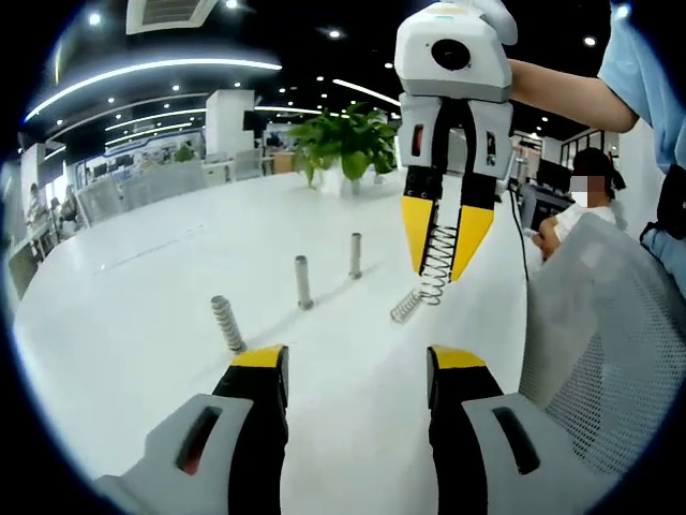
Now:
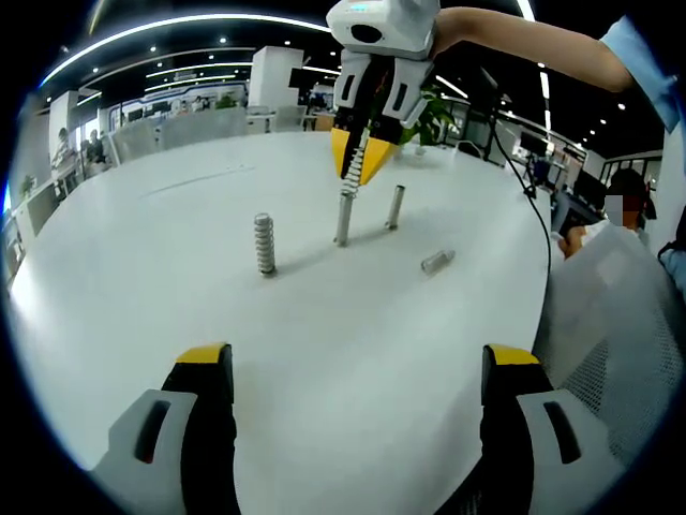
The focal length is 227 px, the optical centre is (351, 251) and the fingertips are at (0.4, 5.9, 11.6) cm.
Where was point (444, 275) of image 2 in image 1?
[417, 319]
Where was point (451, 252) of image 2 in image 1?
[421, 292]
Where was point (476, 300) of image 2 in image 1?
[454, 338]
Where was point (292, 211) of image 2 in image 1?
[254, 276]
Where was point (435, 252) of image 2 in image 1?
[405, 295]
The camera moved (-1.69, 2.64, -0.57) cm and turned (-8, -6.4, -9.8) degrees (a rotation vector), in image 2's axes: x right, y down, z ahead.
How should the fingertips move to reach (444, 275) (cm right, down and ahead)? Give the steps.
Same point in image 1: (417, 319)
Lens distortion: too large to triangulate
Estimated depth ≈ 23.4 cm
Right of the camera ≈ 10.1 cm
Down from the camera ≈ 2.7 cm
From the fingertips = (right, down, depth) − fingertips = (10.1, 2.7, 23.4) − (0.4, 5.9, 11.6) = (9.7, -3.2, 11.8) cm
Between the fingers? no
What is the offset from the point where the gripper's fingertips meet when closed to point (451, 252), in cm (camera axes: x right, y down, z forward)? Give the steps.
Same point in image 1: (421, 292)
Lens distortion: small
Corrected for the turn = (421, 292) rotated by (8, 6.4, 9.8) degrees = (443, 275)
Shift in y = 275 − 252 = 23 px
Pixels from centre = 275 − 251 = 24 px
Depth = (focal length × move down − pixels from centre × move ahead) ÷ shift = (227 × 2.64 − 24 × (-0.57)) ÷ 23 = (599.28 − (-13.68)) ÷ 23 = 612.96 ÷ 23 = 26.7 cm
Right of the camera ≈ 12.6 cm
Down from the camera ≈ 0.2 cm
From the fingertips = (right, down, depth) − fingertips = (12.6, 0.2, 26.7) − (0.4, 5.9, 11.6) = (12.2, -5.7, 15.1) cm
Between the fingers? no
